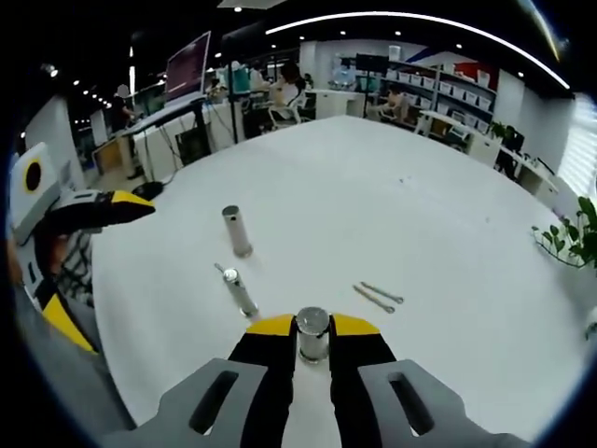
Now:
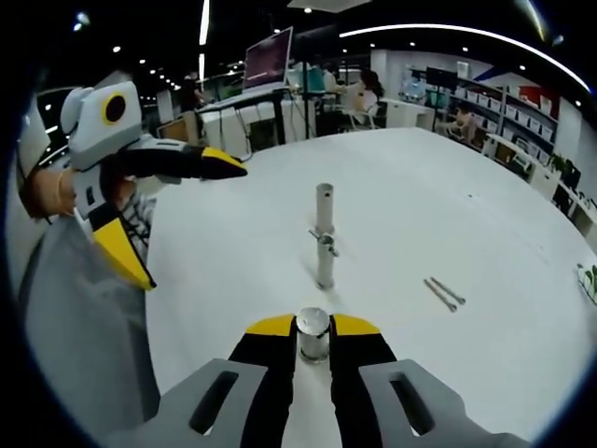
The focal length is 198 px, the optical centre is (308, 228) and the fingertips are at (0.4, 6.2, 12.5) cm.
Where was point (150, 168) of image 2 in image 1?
[74, 223]
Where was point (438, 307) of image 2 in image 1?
[373, 310]
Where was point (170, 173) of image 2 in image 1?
[90, 224]
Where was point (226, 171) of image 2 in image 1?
[137, 211]
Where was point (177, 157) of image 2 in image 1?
[92, 208]
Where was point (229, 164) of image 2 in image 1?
[137, 205]
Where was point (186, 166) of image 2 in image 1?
[102, 215]
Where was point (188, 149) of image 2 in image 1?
[100, 199]
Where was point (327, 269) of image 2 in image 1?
[245, 298]
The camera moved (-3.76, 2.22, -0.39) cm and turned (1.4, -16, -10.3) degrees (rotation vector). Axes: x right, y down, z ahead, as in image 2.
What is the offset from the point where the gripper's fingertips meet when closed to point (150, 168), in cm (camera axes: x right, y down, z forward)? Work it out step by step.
Match in image 1: (74, 223)
Lens distortion: too large to triangulate
Estimated depth ≈ 13.7 cm
Right of the camera ≈ -15.0 cm
Down from the camera ≈ -5.7 cm
Offset = (right, down, depth) − fingertips = (-15.0, -5.7, 13.7) − (0.4, 6.2, 12.5) = (-15.4, -11.9, 1.2) cm
Between the fingers? no
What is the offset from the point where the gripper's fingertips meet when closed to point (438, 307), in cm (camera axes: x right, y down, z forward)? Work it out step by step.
Match in image 1: (373, 310)
Lens distortion: too large to triangulate
Estimated depth ≈ 15.8 cm
Right of the camera ≈ 13.3 cm
Down from the camera ≈ 8.0 cm
Offset = (right, down, depth) − fingertips = (13.3, 8.0, 15.8) − (0.4, 6.2, 12.5) = (12.9, 1.8, 3.3) cm
Between the fingers? no
